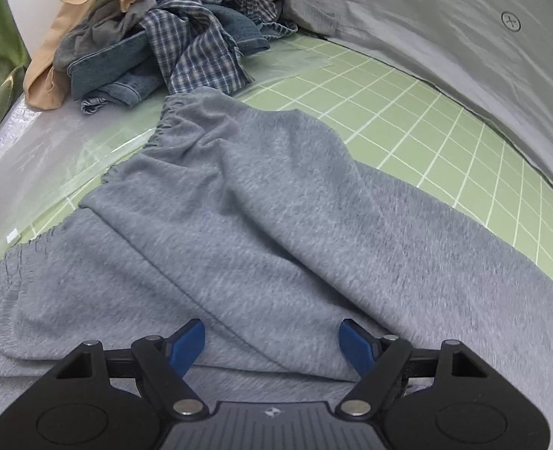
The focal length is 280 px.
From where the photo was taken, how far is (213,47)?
0.249 meters

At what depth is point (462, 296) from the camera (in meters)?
0.161

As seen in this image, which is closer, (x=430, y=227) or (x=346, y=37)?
(x=430, y=227)

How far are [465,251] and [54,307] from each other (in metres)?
0.291

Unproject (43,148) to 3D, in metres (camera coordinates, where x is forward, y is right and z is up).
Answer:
(0.253, -0.283, 0.104)

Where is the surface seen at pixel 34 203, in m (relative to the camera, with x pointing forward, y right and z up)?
(0.211, -0.244, 0.030)

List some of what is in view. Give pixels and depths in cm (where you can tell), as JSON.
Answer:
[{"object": "green grid mat", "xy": [417, 125], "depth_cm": 28.1}, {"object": "elastic waistband", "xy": [166, 129], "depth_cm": 20.9}, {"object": "clear plastic bag", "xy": [44, 152]}]

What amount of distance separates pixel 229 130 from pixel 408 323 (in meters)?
0.187

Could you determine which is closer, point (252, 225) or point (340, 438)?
point (340, 438)

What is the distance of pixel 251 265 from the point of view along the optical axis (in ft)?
0.504

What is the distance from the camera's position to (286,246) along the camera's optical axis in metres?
0.158

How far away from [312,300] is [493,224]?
0.204 m

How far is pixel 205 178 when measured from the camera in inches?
7.19

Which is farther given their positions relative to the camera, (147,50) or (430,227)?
(147,50)

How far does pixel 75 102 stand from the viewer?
302 mm

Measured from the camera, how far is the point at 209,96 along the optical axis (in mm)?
224

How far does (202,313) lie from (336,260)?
7.8 centimetres

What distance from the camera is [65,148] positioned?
9.84 inches
